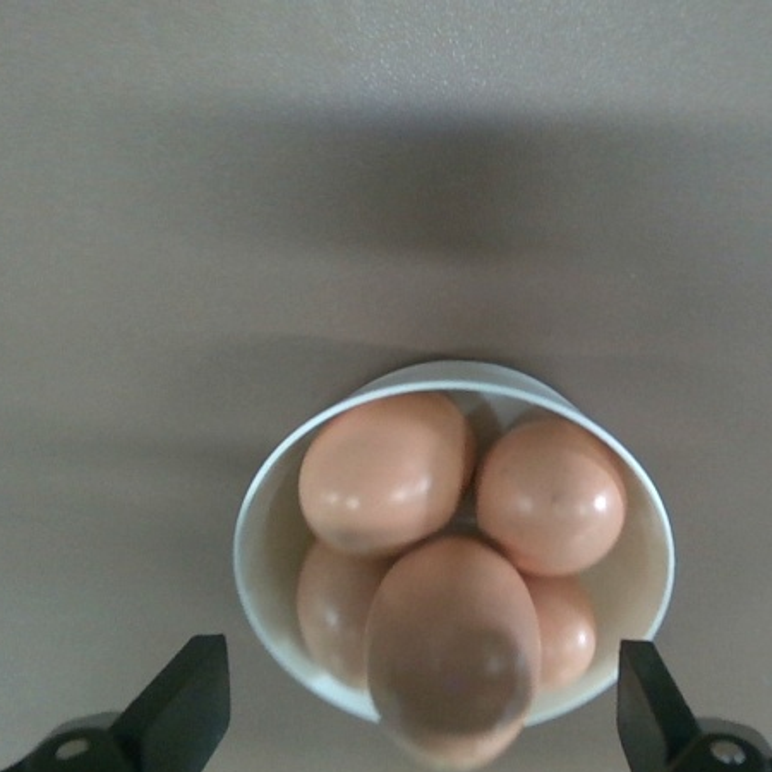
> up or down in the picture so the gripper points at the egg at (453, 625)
up
